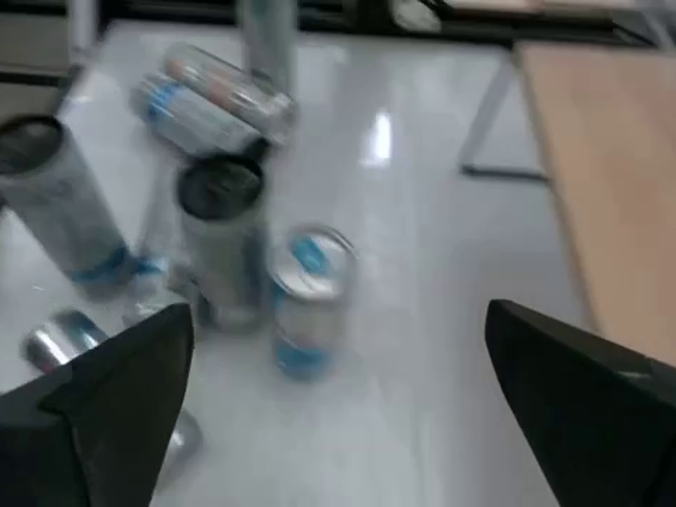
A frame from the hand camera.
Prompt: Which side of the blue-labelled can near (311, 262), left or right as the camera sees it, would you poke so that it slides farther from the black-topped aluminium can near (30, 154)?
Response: Left

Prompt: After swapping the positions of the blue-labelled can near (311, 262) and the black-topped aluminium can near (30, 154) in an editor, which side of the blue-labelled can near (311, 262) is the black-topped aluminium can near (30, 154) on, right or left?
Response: Right

